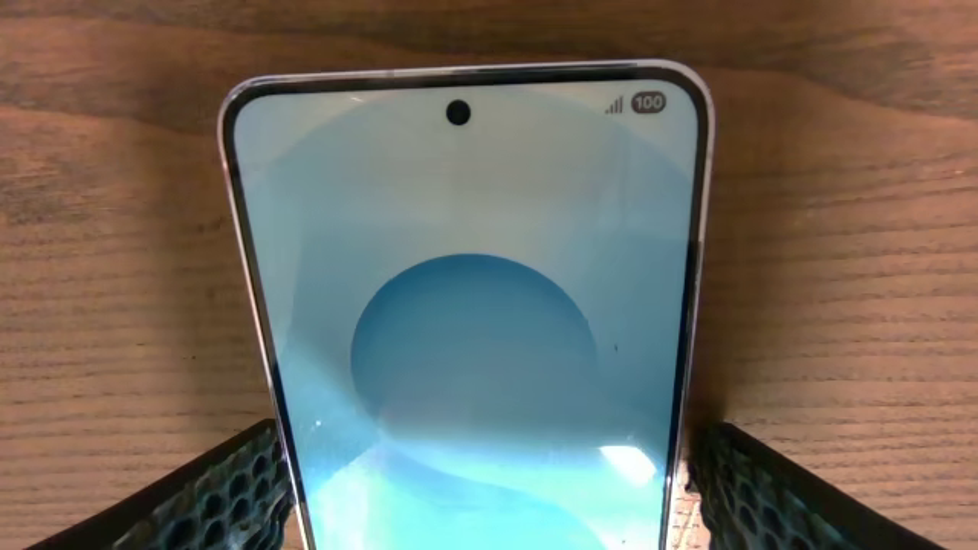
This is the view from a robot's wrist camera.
am I lined up on the phone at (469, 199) to within 3 centimeters
Write 1 for yes and 0 for no.
0
